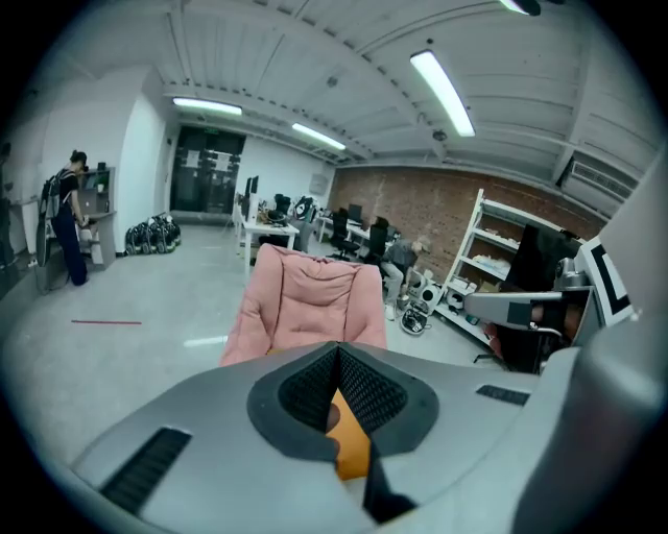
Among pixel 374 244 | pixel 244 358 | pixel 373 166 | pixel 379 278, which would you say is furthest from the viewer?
pixel 373 166

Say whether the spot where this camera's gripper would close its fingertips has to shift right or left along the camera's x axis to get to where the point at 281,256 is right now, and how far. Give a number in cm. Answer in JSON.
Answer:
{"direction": "left", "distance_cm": 28.0}

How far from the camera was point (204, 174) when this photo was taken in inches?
125.14

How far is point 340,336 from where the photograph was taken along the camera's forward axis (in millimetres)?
731

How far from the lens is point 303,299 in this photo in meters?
0.746

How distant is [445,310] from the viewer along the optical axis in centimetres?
210.4

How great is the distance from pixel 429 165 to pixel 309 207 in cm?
267.9

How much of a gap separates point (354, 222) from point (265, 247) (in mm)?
3641

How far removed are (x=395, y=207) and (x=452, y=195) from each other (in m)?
1.310

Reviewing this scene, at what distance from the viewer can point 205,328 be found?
1068 mm

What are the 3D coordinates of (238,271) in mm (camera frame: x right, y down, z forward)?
(-1416, 102, 2045)

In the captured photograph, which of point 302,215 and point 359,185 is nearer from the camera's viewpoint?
point 302,215

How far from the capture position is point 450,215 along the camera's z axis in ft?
8.201

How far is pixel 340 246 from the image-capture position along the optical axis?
3.177 m

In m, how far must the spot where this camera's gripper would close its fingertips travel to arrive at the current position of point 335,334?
0.683

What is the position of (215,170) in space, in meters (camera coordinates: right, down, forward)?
(-3.355, -2.600, 3.323)

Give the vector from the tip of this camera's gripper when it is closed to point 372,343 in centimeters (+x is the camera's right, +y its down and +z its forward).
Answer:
(13.6, 27.6, 49.7)

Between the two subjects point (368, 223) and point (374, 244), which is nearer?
point (374, 244)

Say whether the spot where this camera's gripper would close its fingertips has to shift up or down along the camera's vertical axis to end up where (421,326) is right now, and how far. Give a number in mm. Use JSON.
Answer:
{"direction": "down", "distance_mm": 714}

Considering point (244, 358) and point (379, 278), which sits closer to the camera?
point (244, 358)

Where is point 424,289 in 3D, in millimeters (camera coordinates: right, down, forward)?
(1433, 411, 2400)

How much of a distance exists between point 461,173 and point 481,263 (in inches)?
69.65

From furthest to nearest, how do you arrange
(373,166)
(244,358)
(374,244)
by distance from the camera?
(373,166), (374,244), (244,358)

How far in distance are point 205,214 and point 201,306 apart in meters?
3.828

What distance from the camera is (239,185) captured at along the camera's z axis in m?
3.840

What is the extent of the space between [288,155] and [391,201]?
11.102ft

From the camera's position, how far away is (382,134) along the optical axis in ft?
8.122
